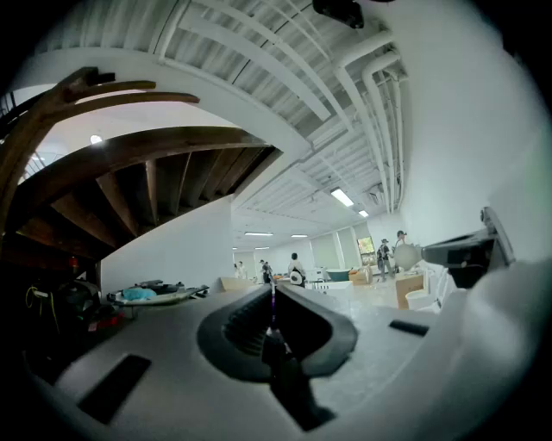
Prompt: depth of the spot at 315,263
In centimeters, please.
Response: 619.5

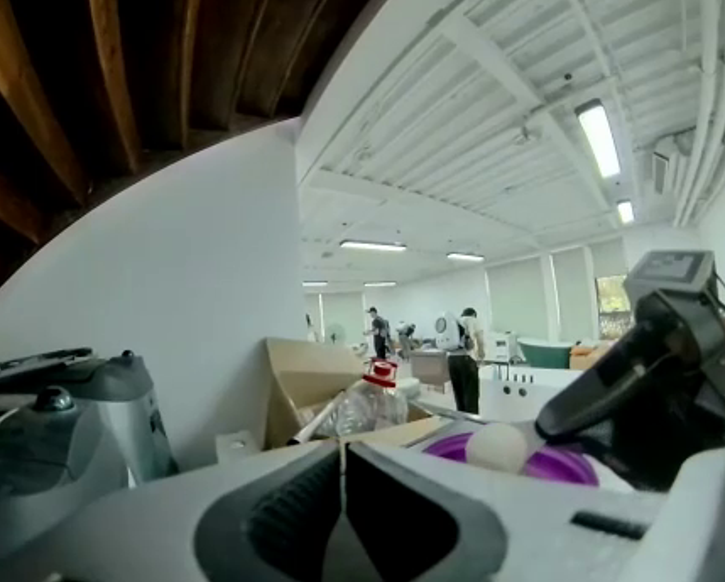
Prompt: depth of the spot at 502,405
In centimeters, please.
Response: 262.0

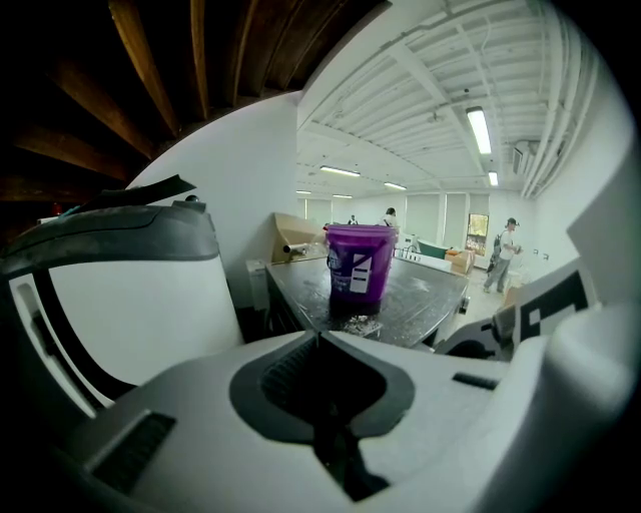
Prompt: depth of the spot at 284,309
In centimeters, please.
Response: 33.4

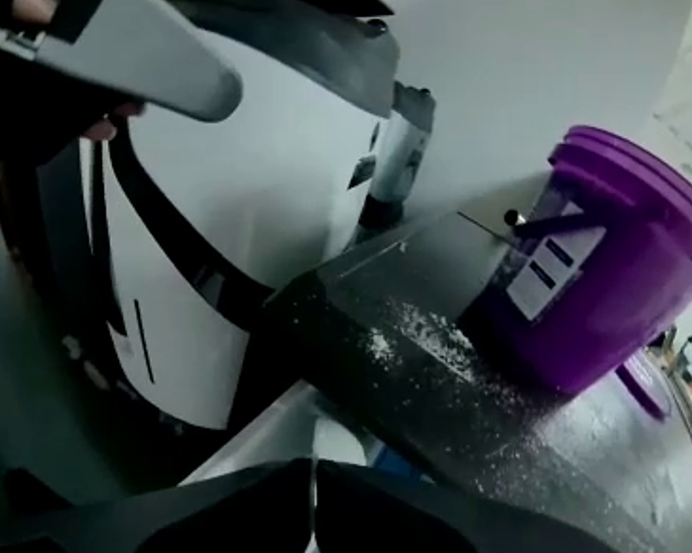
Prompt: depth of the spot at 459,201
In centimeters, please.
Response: 138.2

